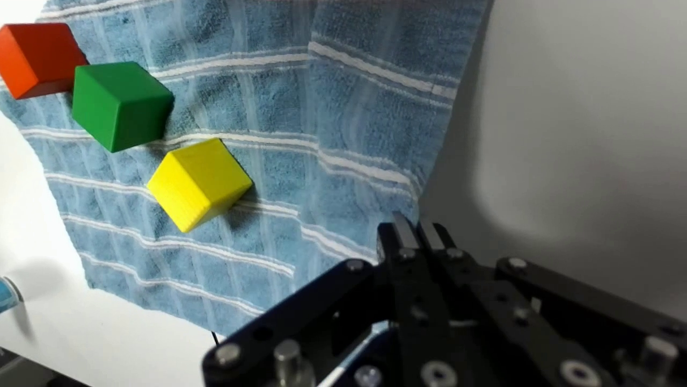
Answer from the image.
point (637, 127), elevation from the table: 0.0 centimeters
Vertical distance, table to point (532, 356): 15.7 centimeters
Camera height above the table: 22.2 centimeters
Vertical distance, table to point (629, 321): 12.7 centimeters
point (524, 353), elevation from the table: 15.6 centimeters
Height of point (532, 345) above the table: 15.3 centimeters
